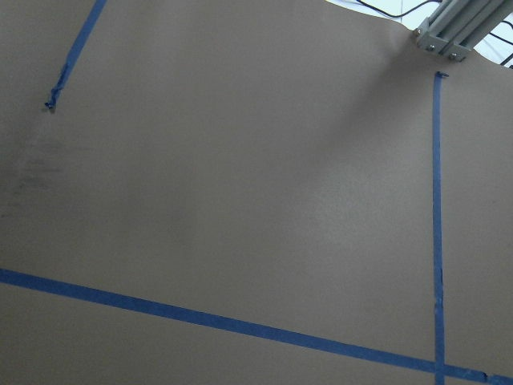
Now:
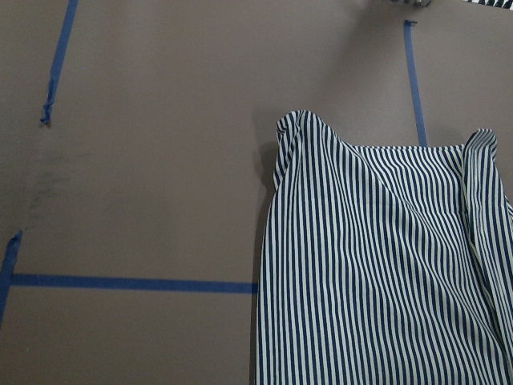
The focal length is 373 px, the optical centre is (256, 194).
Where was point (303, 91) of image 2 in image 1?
[324, 124]
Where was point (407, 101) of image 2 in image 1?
[429, 154]
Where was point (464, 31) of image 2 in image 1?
[495, 94]
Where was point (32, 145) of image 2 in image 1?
[30, 128]
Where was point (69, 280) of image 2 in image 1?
[37, 280]
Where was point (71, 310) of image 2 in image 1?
[33, 314]
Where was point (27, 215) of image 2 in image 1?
[8, 201]
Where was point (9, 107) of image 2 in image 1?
[14, 84]
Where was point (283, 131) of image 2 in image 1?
moved
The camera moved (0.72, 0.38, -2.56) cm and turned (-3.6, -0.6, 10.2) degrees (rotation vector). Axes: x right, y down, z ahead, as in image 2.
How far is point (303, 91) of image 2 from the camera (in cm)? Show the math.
In image 1: (324, 124)
Lens distortion: small
Without the rotation = (324, 124) rotated by (3.6, 0.6, -10.2) degrees = (313, 88)
Parallax in x = 313 - 303 = 10 px
Pixels from centre = 313 - 256 = 57 px
Depth = (focal length × move right - pixels from centre × move ahead) / parallax = (373 × 0.72 - 57 × (-2.56)) / 10 = (268.56 - (-145.92)) / 10 = 414.48 / 10 = 41.4 cm
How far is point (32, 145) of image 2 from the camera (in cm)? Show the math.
In image 1: (30, 128)
Lens distortion: small
Without the rotation = (30, 128) rotated by (3.6, 0.6, -10.2) degrees = (23, 145)
Parallax in x = 23 - 32 = -9 px, too small to triangulate
Estimated depth ≈ 34.9 cm
